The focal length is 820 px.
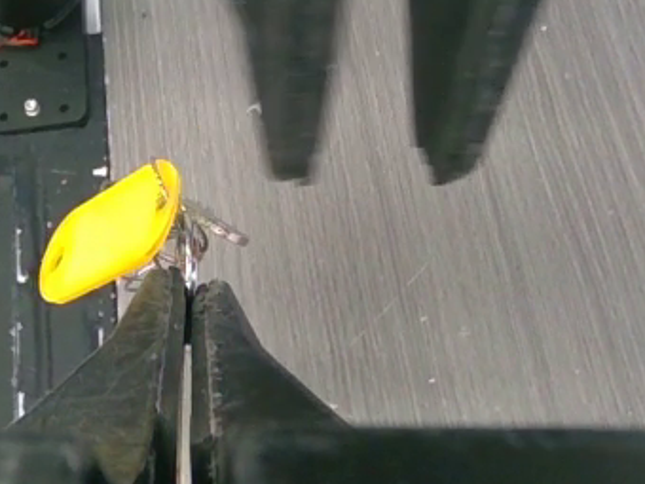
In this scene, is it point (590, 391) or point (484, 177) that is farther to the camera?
point (484, 177)

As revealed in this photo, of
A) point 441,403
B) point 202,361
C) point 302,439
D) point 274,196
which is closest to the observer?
point 302,439

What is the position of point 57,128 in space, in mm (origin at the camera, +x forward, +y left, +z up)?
(508, 170, 73)

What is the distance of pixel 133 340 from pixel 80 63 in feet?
1.483

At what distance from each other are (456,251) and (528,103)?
0.357 feet

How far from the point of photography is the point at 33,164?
1.645ft

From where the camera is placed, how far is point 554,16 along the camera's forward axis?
0.547 metres

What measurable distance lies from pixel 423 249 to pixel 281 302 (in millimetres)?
89

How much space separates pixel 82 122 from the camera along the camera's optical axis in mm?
509

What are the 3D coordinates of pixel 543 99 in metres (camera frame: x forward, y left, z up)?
(0.527, -0.134, 0.089)

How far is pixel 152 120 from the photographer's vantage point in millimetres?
516

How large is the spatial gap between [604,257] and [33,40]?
14.90 inches

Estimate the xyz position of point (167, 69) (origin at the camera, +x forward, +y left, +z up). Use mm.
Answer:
(529, 103, 114)

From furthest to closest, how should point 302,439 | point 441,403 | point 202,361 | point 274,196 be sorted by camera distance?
point 274,196
point 441,403
point 202,361
point 302,439

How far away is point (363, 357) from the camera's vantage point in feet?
1.550

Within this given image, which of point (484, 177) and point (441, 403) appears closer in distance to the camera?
point (441, 403)

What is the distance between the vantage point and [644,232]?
502 mm

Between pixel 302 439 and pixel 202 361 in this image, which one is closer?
pixel 302 439

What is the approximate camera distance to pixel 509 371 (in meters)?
0.474

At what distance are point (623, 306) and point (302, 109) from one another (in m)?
0.405

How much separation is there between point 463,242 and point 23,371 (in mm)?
267

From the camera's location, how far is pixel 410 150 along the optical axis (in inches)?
20.24

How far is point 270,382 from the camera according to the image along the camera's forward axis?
95 millimetres
